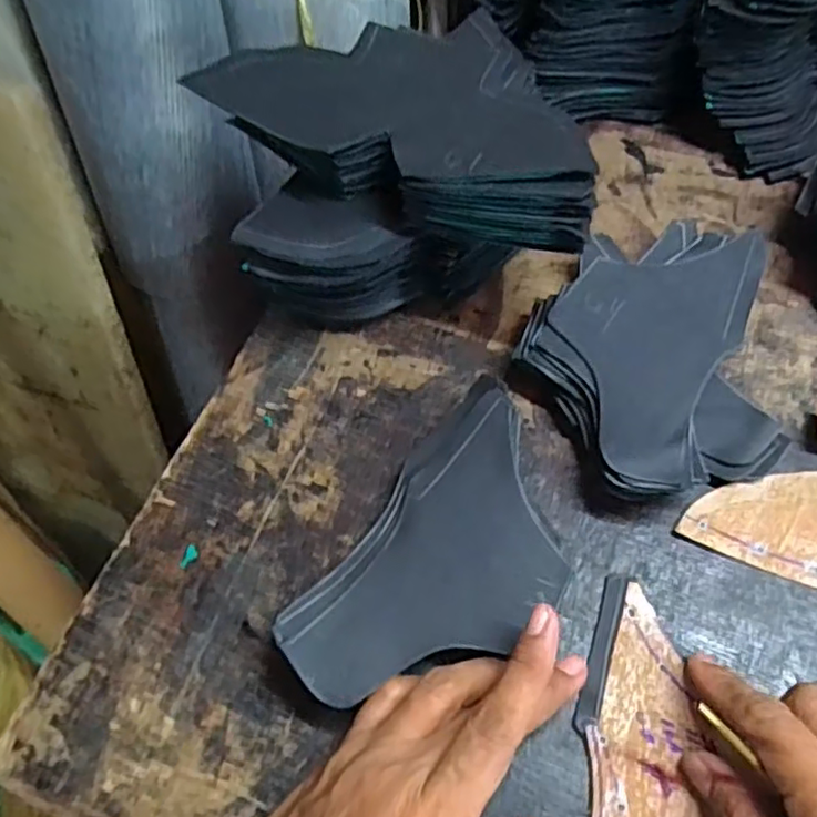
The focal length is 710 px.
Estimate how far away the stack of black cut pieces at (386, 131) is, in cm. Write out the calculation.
Edges: (183, 78), (587, 234)
Real size ≈ 20.8 cm
Size in the image = √((587 − 183)² + (234 − 78)²) = 433 px
Distance from the camera = focal length × real size / size in the image = 710 × 20.8 / 433 = 34.1 cm
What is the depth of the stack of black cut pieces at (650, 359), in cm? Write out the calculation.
Edges: (672, 222), (671, 494)
Real size ≈ 13.5 cm
Size in the image = √((672 − 671)² + (494 − 222)²) = 272 px
Distance from the camera = focal length × real size / size in the image = 710 × 13.5 / 272 = 35.2 cm
